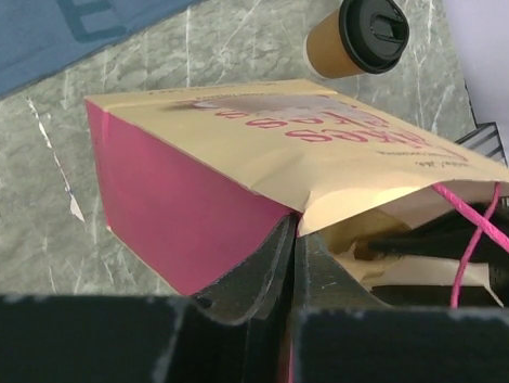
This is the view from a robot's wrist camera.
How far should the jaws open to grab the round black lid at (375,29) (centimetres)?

8.2 cm.

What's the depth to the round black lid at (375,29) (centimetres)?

43.7 cm.

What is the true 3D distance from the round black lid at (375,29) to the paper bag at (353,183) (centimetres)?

33.5 cm.

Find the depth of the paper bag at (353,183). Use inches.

5.6 in.

